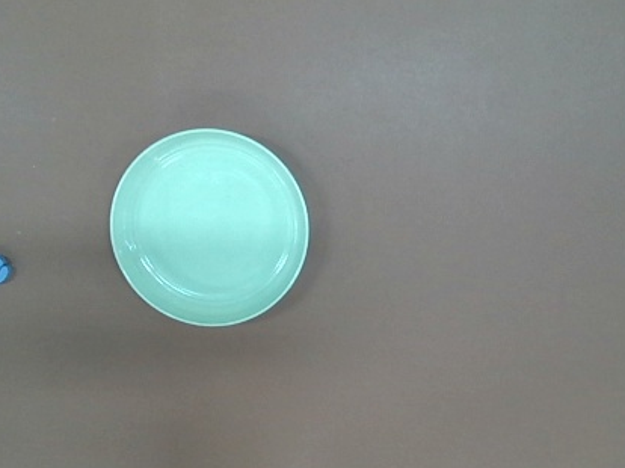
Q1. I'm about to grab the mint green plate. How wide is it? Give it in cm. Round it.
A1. approximately 20 cm

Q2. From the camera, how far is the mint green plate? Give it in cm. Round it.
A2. approximately 61 cm

